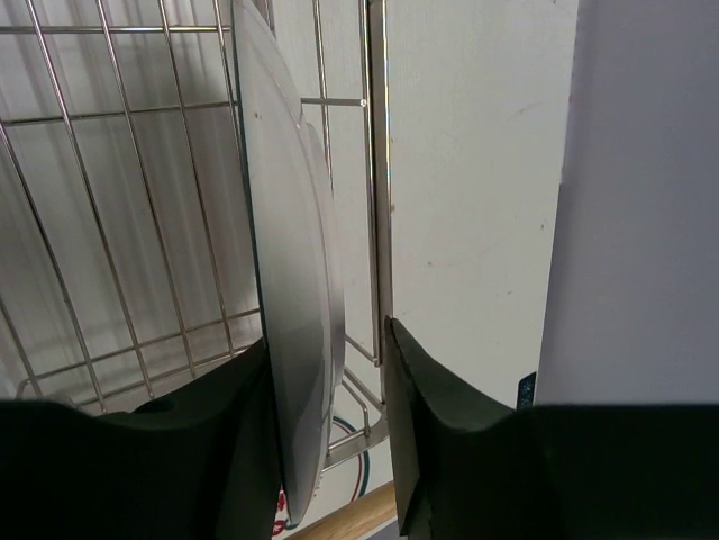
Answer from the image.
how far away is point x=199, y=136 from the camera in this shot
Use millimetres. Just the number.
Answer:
265
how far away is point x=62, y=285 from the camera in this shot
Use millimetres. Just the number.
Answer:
250
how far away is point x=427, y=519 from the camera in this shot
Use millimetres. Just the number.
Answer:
68
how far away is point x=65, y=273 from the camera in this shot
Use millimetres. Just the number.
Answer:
253
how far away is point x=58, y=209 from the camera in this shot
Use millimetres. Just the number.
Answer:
240
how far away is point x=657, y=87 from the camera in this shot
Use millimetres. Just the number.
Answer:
379
